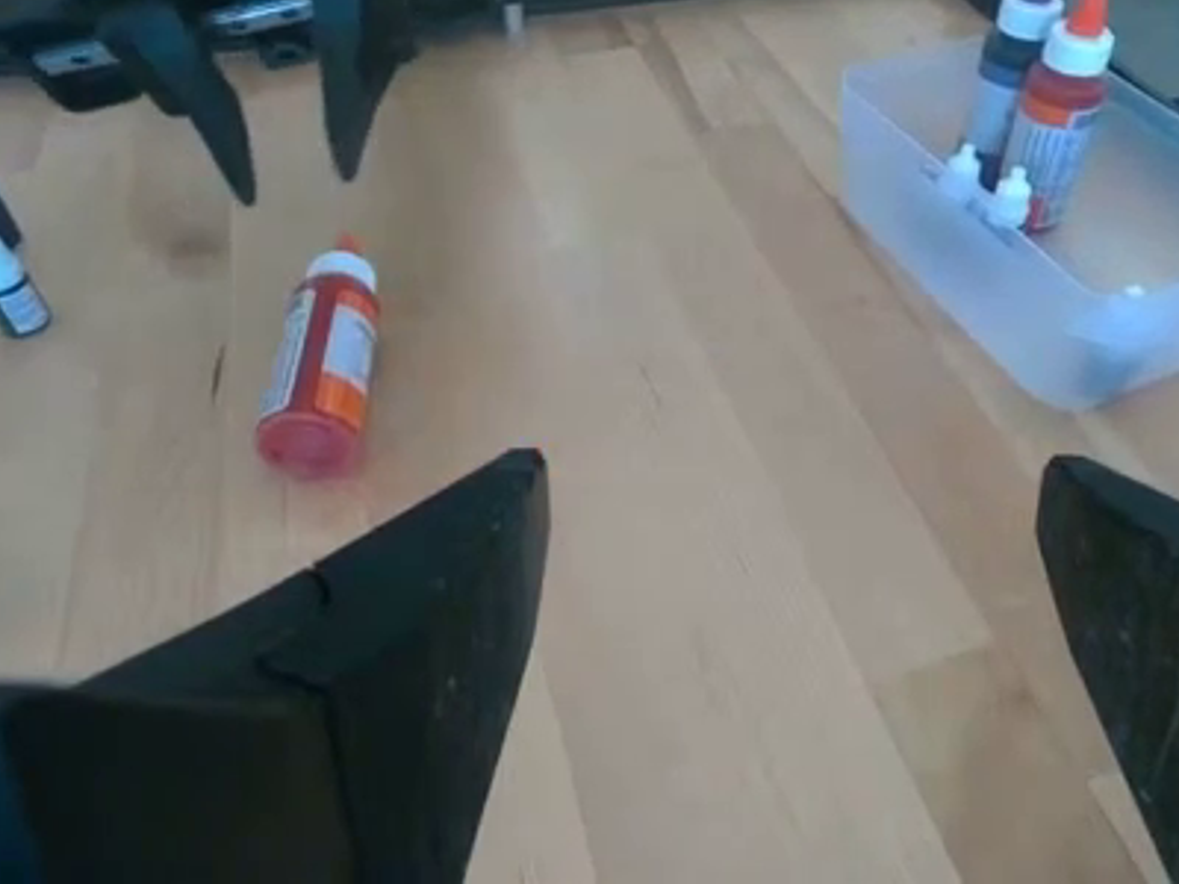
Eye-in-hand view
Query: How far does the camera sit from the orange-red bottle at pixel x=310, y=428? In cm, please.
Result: It's 33.0 centimeters away.
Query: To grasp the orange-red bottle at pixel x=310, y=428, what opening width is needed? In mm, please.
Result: Around 32 millimeters, I'd say.
